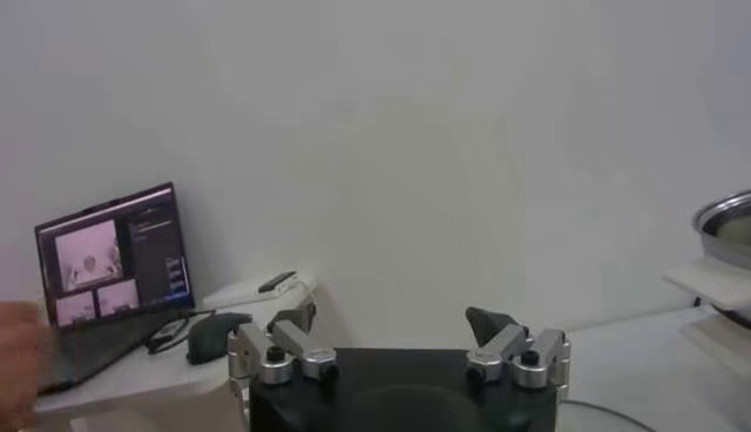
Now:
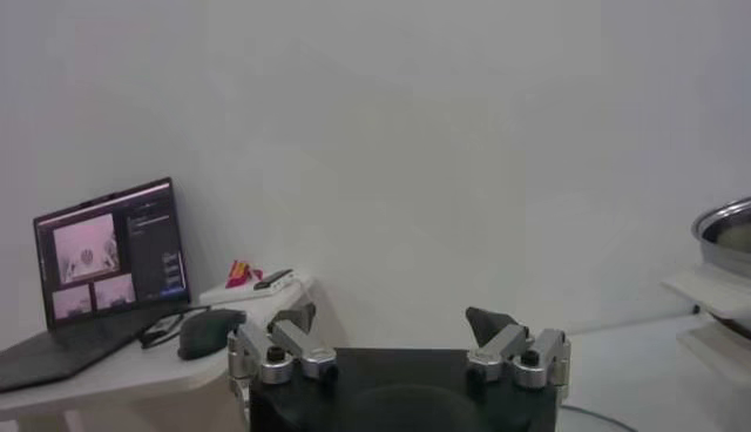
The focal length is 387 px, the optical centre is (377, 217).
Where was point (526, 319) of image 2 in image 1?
[525, 319]
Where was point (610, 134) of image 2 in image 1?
[608, 130]
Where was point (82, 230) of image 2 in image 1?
[84, 237]
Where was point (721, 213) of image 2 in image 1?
[720, 206]
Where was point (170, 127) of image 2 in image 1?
[170, 132]
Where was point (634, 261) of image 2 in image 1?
[634, 255]
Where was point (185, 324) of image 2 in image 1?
[192, 329]
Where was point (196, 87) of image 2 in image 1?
[195, 92]
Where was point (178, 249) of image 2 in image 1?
[181, 254]
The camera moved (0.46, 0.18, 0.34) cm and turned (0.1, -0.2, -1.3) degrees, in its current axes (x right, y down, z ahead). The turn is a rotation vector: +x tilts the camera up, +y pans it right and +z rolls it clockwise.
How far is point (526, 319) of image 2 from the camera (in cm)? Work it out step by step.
Same point in image 1: (525, 319)
Lens distortion: small
Without the rotation = (525, 319) rotated by (-0.1, 0.2, 1.3) degrees = (524, 323)
Disparity in y = 323 - 319 = 4 px, too small to triangulate
Depth ≈ 66.0 cm
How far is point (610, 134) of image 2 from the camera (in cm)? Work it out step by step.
Same point in image 1: (608, 130)
Lens distortion: small
Without the rotation = (608, 130) rotated by (-0.1, 0.2, 1.3) degrees = (612, 136)
Disparity in x = 612 - 610 = 2 px, too small to triangulate
Depth ≈ 59.3 cm
